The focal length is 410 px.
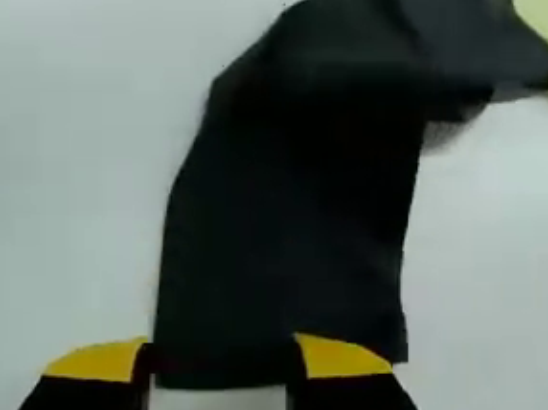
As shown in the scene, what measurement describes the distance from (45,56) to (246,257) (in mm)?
136

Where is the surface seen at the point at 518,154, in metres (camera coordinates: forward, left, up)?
(0.201, -0.141, 0.024)

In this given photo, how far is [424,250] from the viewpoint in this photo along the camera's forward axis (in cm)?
17.0

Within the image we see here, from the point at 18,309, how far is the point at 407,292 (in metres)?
0.154

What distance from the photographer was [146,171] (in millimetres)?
157

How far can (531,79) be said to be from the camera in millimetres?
217

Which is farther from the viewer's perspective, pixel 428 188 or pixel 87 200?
pixel 428 188

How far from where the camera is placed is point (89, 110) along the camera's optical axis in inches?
6.33

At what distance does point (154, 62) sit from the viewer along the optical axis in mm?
175

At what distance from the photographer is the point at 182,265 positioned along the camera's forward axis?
0.476 feet

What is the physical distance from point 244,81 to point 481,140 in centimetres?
13.1

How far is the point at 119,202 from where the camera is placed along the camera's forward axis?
15.0 centimetres

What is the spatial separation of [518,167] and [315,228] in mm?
132

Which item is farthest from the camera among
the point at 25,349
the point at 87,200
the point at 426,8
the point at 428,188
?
the point at 426,8

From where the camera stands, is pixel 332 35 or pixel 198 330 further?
pixel 332 35

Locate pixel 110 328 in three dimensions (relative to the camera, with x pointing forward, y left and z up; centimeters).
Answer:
(13.4, 5.7, -4.6)

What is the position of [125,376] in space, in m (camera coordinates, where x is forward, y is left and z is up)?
(0.086, 0.033, -0.042)

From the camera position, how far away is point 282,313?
143 millimetres

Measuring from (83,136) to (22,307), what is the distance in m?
0.076

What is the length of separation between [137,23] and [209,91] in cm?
5.6

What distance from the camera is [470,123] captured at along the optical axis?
0.200 meters

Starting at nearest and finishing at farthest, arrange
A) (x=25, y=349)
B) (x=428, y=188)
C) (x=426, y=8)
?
(x=25, y=349) < (x=428, y=188) < (x=426, y=8)

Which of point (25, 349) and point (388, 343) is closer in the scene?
point (25, 349)
